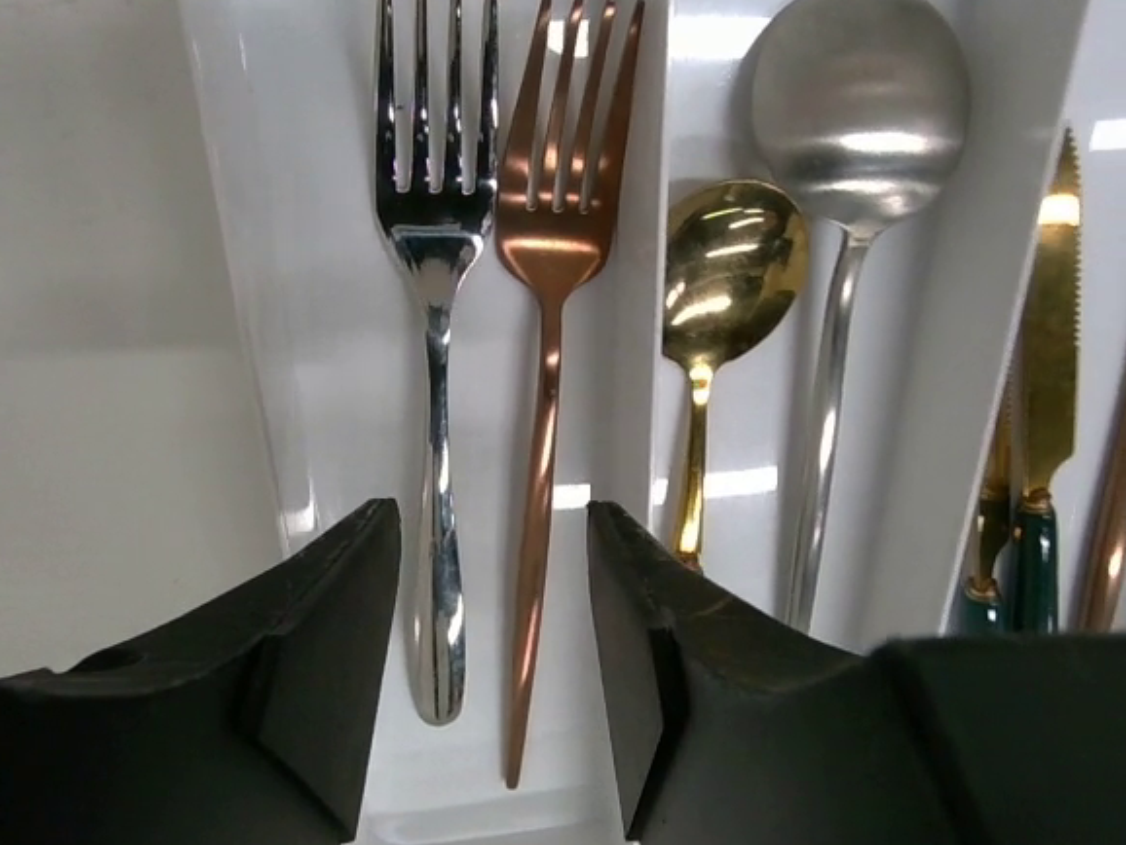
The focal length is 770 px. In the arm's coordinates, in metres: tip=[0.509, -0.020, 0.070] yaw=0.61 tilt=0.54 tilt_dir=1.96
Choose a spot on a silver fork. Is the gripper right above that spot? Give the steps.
Silver fork: pixel (437, 228)
Spot straight below the gripper: (471, 437)
Gap right in the picture ≈ -0.006 m
Gap up in the picture ≈ 0.052 m
Picture right, in the arm's axes = (cos(yaw), sin(yaw)) = (cos(0.61), sin(0.61)) = (0.820, 0.573)
Picture up, in the arm's axes = (-sin(yaw), cos(yaw)) = (-0.573, 0.820)
Move = gap right * picture right + gap up * picture up = -0.006 * (0.820, 0.573) + 0.052 * (-0.573, 0.820) = (-0.035, 0.039) m
Goal = tip + move = (0.509, -0.020) + (-0.035, 0.039) = (0.474, 0.019) m
Distance to move = sqrt((-0.035)^2 + 0.039^2) = 0.052 m
Lined up (within 0.02 m)? 0.052 >= 0.02, so no
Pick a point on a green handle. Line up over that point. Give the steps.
Green handle: pixel (1033, 518)
Spot straight below the gripper: (471, 437)
Gap right in the picture ≈ 0.160 m
Gap up in the picture ≈ -0.033 m
Picture right, in the arm's axes = (cos(yaw), sin(yaw)) = (cos(0.61), sin(0.61)) = (0.820, 0.573)
Picture up, in the arm's axes = (-sin(yaw), cos(yaw)) = (-0.573, 0.820)
Move = gap right * picture right + gap up * picture up = 0.160 * (0.820, 0.573) + (-0.033) * (-0.573, 0.820) = (0.150, 0.065) m
Goal = tip + move = (0.509, -0.020) + (0.150, 0.065) = (0.659, 0.045) m
Distance to move = sqrt(0.150^2 + 0.065^2) = 0.163 m
Lined up before moving (within 0.02 m)? 0.163 >= 0.02, so no
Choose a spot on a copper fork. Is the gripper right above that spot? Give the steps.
Copper fork: pixel (554, 213)
Spot straight below the gripper: (471, 437)
Gap right in the picture ≈ 0.018 m
Gap up in the picture ≈ 0.054 m
Picture right, in the arm's axes = (cos(yaw), sin(yaw)) = (cos(0.61), sin(0.61)) = (0.820, 0.573)
Picture up, in the arm's axes = (-sin(yaw), cos(yaw)) = (-0.573, 0.820)
Move = gap right * picture right + gap up * picture up = 0.018 * (0.820, 0.573) + 0.054 * (-0.573, 0.820) = (-0.016, 0.055) m
Goal = tip + move = (0.509, -0.020) + (-0.016, 0.055) = (0.493, 0.035) m
Distance to move = sqrt((-0.016)^2 + 0.055^2) = 0.057 m
Lined up (within 0.02 m)? 0.057 >= 0.02, so no
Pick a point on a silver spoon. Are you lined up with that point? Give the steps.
Silver spoon: pixel (860, 90)
Spot straight below the gripper: (471, 437)
Gap right in the picture ≈ 0.082 m
Gap up in the picture ≈ 0.079 m
Picture right, in the arm's axes = (cos(yaw), sin(yaw)) = (cos(0.61), sin(0.61)) = (0.820, 0.573)
Picture up, in the arm's axes = (-sin(yaw), cos(yaw)) = (-0.573, 0.820)
Move = gap right * picture right + gap up * picture up = 0.082 * (0.820, 0.573) + 0.079 * (-0.573, 0.820) = (0.022, 0.112) m
Goal = tip + move = (0.509, -0.020) + (0.022, 0.112) = (0.531, 0.092) m
Distance to move = sqrt(0.022^2 + 0.112^2) = 0.114 m
Lined up (within 0.02 m)? 0.114 >= 0.02, so no
